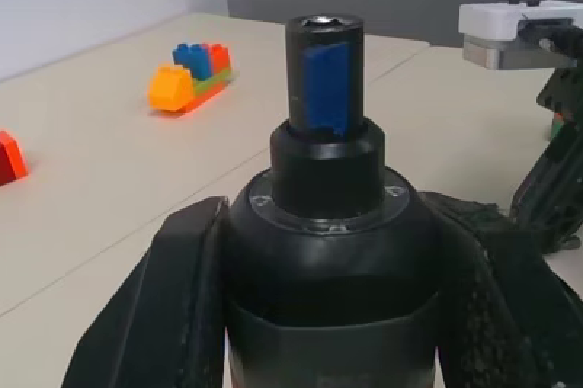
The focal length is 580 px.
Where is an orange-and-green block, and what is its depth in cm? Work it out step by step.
Location: (198, 76)
Edge pixels: (189, 45), (189, 109)
Apparent size = 109 - 45 = 64 px
Actual size: about 6.1 cm
Distance from the camera = focal length * actual size / apparent size = 580 * 6.1 / 64 = 55.3 cm
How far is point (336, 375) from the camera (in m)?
0.078
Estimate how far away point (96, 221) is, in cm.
37.2
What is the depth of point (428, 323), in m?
0.080
